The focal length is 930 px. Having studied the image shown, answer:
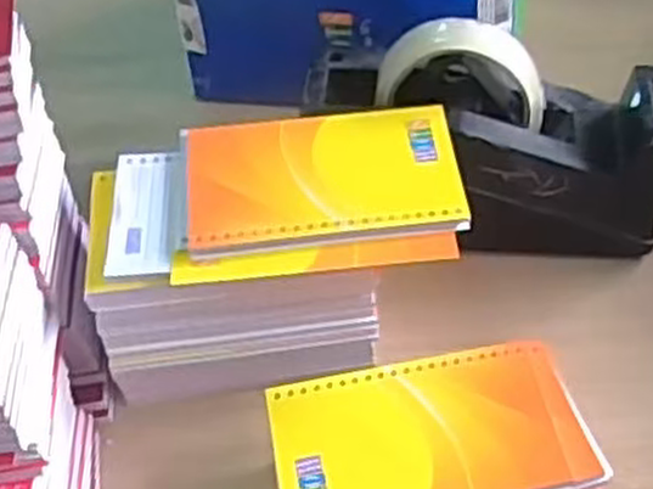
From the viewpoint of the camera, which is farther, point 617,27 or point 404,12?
point 617,27

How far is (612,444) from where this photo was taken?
1.469ft

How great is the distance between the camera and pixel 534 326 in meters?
0.503

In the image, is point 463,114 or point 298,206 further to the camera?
point 463,114

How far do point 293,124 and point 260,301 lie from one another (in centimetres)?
9.4

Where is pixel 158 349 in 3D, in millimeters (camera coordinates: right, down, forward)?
(-81, 52, 462)

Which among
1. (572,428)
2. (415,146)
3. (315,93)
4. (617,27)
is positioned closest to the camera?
(572,428)

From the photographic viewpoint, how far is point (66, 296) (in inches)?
18.38

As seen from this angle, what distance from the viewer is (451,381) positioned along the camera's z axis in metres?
0.441

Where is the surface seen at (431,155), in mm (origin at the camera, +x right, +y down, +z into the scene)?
(52, -44, 461)

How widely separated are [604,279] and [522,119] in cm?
10.2

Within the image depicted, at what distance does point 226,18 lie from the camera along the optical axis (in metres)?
0.603

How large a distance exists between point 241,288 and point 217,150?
0.240 ft

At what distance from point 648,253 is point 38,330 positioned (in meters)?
0.335

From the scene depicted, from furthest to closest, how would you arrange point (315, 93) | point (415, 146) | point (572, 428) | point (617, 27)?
1. point (617, 27)
2. point (315, 93)
3. point (415, 146)
4. point (572, 428)

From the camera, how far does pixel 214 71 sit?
0.635 metres

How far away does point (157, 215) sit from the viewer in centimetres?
45.5

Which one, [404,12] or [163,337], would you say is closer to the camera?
[163,337]

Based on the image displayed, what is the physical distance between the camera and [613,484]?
17.02 inches

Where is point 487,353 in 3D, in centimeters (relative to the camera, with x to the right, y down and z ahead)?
(8.0, 5.4, 45.2)

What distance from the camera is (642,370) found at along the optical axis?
47.6 cm

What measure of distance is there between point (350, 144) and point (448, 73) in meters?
0.075

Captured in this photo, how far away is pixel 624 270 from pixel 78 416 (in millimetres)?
308
